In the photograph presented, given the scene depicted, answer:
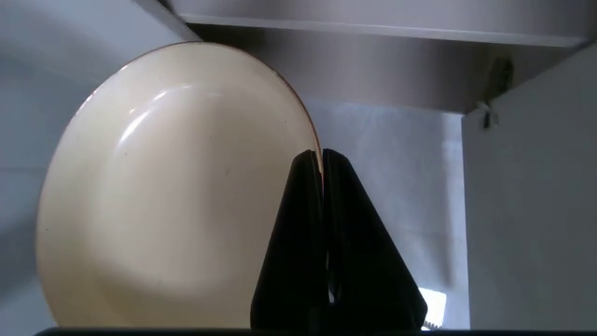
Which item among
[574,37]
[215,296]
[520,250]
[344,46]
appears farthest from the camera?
[344,46]

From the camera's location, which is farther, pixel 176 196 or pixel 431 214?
pixel 431 214

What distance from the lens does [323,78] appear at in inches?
23.66

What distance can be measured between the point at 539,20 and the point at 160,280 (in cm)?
36.3

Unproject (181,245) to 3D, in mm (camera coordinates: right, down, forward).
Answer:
(-63, 43, 165)

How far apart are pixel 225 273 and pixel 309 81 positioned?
0.51 meters

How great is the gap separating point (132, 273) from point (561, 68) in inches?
14.24

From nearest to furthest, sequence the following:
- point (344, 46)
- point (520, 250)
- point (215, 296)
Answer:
point (215, 296)
point (520, 250)
point (344, 46)

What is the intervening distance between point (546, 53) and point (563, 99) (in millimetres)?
59

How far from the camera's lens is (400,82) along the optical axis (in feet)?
1.87

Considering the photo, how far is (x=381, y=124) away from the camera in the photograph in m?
0.69

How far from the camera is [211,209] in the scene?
167 millimetres

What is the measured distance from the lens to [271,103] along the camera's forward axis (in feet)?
0.51

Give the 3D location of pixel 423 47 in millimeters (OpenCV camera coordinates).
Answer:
(231, -219, 561)

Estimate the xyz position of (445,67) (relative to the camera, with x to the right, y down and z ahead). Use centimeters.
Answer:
(26.6, -17.8, 55.1)

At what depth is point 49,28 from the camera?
1.237 ft

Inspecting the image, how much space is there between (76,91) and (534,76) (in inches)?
32.81

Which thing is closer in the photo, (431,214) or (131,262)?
(131,262)

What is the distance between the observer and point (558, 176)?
26.9 cm

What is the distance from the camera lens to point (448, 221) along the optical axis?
66.2 centimetres

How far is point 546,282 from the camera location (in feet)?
0.96

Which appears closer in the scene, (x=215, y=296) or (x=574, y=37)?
(x=215, y=296)

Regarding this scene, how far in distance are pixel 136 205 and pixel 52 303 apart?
56 millimetres
